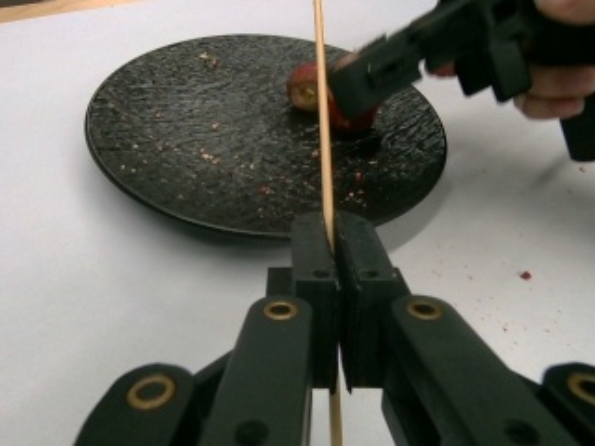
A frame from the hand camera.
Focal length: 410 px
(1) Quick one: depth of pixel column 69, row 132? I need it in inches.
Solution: 9.5 inches
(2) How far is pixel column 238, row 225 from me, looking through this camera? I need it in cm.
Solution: 17.6 centimetres
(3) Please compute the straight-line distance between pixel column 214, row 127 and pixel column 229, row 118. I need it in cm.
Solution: 1.5 centimetres
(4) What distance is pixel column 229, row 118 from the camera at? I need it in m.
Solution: 0.253 metres
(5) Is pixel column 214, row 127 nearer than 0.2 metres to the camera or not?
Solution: nope
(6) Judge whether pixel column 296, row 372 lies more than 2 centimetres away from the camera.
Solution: yep
